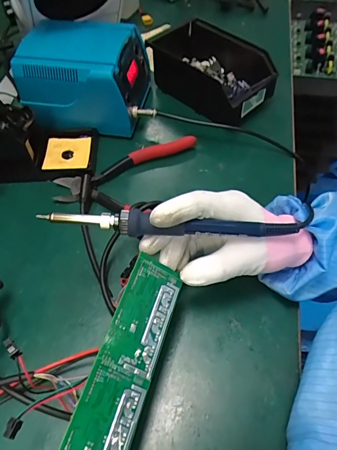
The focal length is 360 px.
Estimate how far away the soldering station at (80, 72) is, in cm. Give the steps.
Edges: (12, 76), (150, 76)
True span parallel to the image plane ~ 18.2 cm
Span in pixels = 150 - 12 = 138 px
Distance = focal length * true span / span in pixels = 360 * 18.2 / 138 = 47.5 cm
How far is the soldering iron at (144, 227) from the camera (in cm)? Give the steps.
Edges: (61, 222), (296, 224)
True span parallel to the image plane ~ 18.8 cm
Span in pixels = sqrt((296 - 61)**2 + (224 - 222)**2) = 235 px
Distance = focal length * true span / span in pixels = 360 * 18.8 / 235 = 28.8 cm
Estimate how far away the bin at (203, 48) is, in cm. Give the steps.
Edges: (152, 40), (261, 103)
True span parallel to the image plane ~ 17.5 cm
Span in pixels = sqrt((261 - 152)**2 + (103 - 40)**2) = 126 px
Distance = focal length * true span / span in pixels = 360 * 17.5 / 126 = 50.0 cm
